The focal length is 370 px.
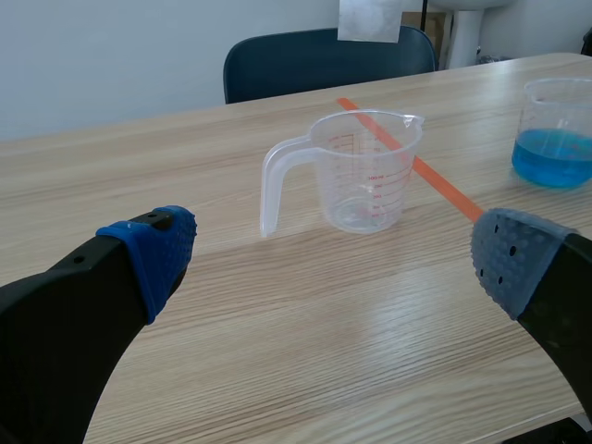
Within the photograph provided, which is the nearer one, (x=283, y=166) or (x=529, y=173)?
(x=283, y=166)

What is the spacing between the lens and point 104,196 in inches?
16.65

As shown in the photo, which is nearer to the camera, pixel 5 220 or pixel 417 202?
pixel 417 202

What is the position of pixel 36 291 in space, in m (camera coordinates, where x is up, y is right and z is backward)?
(-0.011, -0.045, -0.062)

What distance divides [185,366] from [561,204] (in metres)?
0.367

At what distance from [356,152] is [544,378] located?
8.89 inches

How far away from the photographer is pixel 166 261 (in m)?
0.100

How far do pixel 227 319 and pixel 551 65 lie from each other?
2.649ft

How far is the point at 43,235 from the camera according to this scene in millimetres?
370

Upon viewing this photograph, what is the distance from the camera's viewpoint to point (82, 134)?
0.587 m

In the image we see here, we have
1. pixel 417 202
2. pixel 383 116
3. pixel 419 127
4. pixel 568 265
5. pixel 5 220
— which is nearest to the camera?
pixel 568 265

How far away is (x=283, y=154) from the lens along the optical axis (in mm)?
302

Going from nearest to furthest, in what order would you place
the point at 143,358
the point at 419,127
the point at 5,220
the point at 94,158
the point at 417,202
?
the point at 143,358, the point at 419,127, the point at 417,202, the point at 5,220, the point at 94,158

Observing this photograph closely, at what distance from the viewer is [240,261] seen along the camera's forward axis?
31.8cm

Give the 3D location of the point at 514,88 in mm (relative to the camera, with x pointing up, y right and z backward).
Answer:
(241, 370, -618)

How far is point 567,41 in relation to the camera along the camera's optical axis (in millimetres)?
2099

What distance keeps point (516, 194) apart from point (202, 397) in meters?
0.345

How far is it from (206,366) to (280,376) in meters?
0.050

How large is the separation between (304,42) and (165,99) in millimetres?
501

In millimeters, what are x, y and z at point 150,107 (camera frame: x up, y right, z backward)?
(342, -421, -1022)

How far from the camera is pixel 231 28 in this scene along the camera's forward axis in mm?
1042

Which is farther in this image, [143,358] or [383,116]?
[383,116]

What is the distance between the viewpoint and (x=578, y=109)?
323 millimetres
